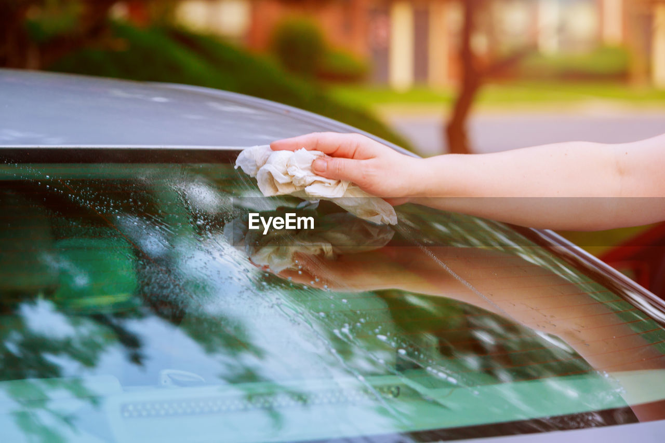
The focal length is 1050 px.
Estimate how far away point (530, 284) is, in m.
1.161
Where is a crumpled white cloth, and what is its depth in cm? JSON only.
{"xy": [310, 183], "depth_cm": 111.0}
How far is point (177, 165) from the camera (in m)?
1.165
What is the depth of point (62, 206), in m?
1.107
